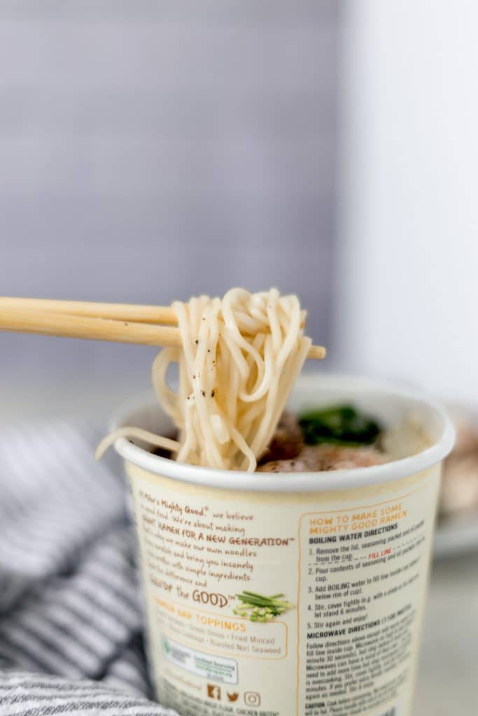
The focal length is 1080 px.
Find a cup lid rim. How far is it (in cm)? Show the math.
Position in the image: (309, 476)
Edge pixels: (129, 461), (453, 436)
Size in pixels = √((453 - 129)² + (461 - 436)²) = 325 px
Actual size ≈ 9.5 cm
Depth = focal length · actual size / size in pixels = 1080 · 9.5 / 325 = 31.6 cm
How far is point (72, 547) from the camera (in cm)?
45.4
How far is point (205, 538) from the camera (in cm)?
31.9
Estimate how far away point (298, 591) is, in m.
0.317
